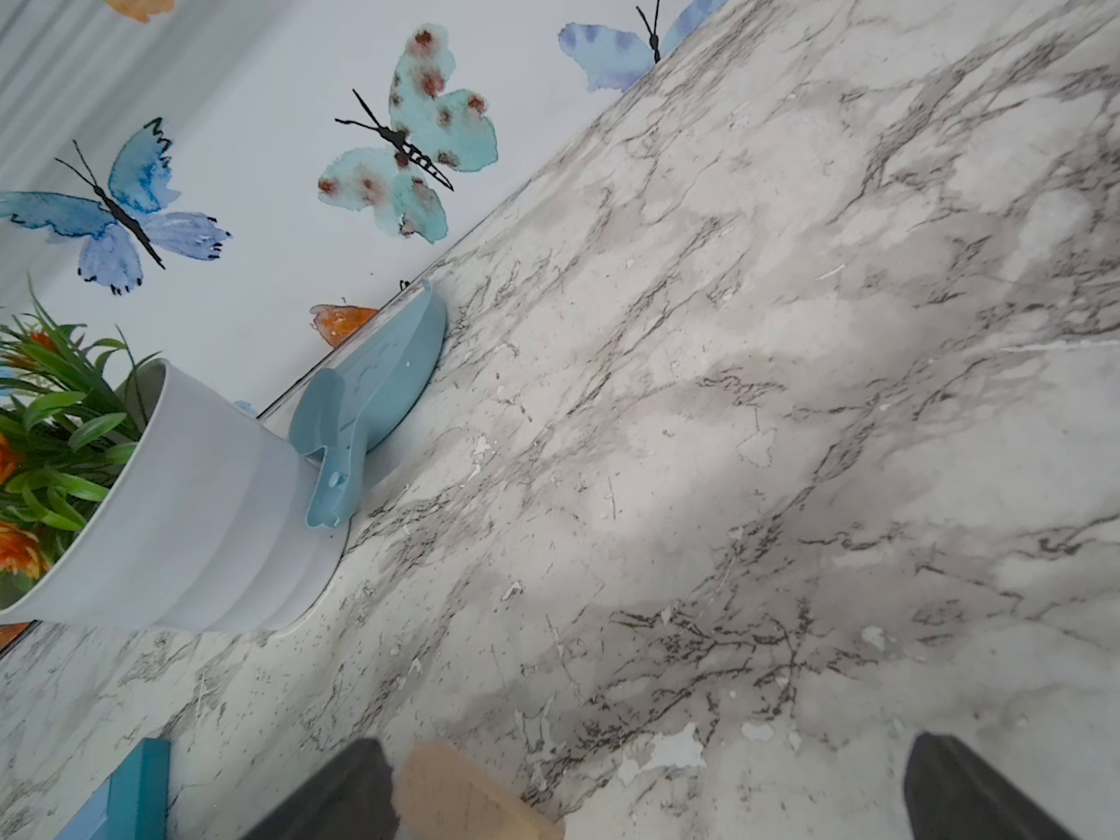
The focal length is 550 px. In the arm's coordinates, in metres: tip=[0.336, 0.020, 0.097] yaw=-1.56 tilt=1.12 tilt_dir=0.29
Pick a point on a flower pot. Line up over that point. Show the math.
Flower pot: at (197, 550)
Where the gripper would land: (794, 806)
Error right in the picture ~ -0.253 m
Error up in the picture ~ 0.099 m
Picture right, in the arm's axes = (cos(yaw), sin(yaw)) = (cos(-1.56), sin(-1.56)) = (0.011, -1.000)
Picture up, in the arm's axes = (-sin(yaw), cos(yaw)) = (1.000, 0.011)
Move = error right * picture right + error up * picture up = -0.253 * (0.011, -1.000) + 0.099 * (1.000, 0.011) = (0.096, 0.254) m
New position = tip + move = (0.336, 0.020) + (0.096, 0.254) = (0.432, 0.274) m
Length of the move = sqrt(0.096**2 + 0.254**2) = 0.272 m
Lined up before moving (within 0.02 m)? 0.272 >= 0.02, so no
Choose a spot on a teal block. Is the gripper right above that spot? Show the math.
Teal block: at (136, 789)
Where the gripper would land: (794, 806)
Error right in the picture ~ -0.375 m
Error up in the picture ~ 0.012 m
Picture right, in the arm's axes = (cos(yaw), sin(yaw)) = (cos(-1.56), sin(-1.56)) = (0.011, -1.000)
Picture up, in the arm's axes = (-sin(yaw), cos(yaw)) = (1.000, 0.011)
Move = error right * picture right + error up * picture up = -0.375 * (0.011, -1.000) + 0.012 * (1.000, 0.011) = (0.008, 0.375) m
New position = tip + move = (0.336, 0.020) + (0.008, 0.375) = (0.344, 0.395) m
Length of the move = sqrt(0.008**2 + 0.375**2) = 0.375 m
Lined up (within 0.02 m)? 0.375 >= 0.02, so no
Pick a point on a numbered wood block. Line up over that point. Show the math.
Numbered wood block: at (471, 820)
Where the gripper would land: (794, 806)
Error right in the picture ~ -0.114 m
Error up in the picture ~ -0.003 m
Picture right, in the arm's axes = (cos(yaw), sin(yaw)) = (cos(-1.56), sin(-1.56)) = (0.011, -1.000)
Picture up, in the arm's axes = (-sin(yaw), cos(yaw)) = (1.000, 0.011)
Move = error right * picture right + error up * picture up = -0.114 * (0.011, -1.000) + (-0.003) * (1.000, 0.011) = (-0.004, 0.114) m
New position = tip + move = (0.336, 0.020) + (-0.004, 0.114) = (0.332, 0.134) m
Length of the move = sqrt((-0.004)**2 + 0.114**2) = 0.114 m
Lined up before moving (within 0.02 m)? 0.114 >= 0.02, so no
